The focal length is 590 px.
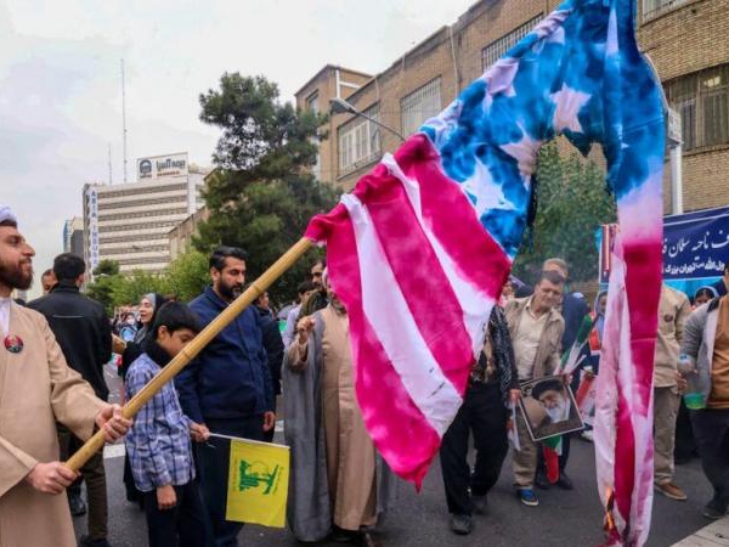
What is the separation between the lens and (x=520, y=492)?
480 centimetres

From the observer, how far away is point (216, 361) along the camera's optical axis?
11.3ft

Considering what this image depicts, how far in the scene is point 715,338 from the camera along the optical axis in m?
4.06

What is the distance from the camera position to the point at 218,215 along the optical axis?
69.1 ft

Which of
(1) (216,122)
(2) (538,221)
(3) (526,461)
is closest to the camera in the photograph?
(3) (526,461)

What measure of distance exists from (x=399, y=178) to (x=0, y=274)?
5.05 feet

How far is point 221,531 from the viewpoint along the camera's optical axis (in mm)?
3449

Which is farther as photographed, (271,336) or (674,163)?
(674,163)

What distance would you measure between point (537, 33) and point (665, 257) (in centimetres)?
615

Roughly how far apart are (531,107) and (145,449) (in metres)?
2.36

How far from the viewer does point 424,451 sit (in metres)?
2.07

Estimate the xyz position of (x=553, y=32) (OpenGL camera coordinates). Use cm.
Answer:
(73, 93, -230)

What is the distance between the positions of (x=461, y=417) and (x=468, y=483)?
17.9 inches

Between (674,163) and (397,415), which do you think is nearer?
(397,415)

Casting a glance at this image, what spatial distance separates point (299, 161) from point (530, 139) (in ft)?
65.4

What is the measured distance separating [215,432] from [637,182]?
2.60 metres

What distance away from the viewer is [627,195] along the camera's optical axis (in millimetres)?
2196

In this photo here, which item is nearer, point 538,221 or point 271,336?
point 271,336

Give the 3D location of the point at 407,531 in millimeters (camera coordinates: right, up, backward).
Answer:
(300, -1808, -4138)

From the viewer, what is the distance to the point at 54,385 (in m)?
2.22

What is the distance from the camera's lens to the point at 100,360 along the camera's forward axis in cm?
440

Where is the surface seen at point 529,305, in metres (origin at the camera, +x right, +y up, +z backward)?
(1.40, -0.28, -5.09)

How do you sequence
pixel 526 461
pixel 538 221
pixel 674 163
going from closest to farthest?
1. pixel 526 461
2. pixel 538 221
3. pixel 674 163
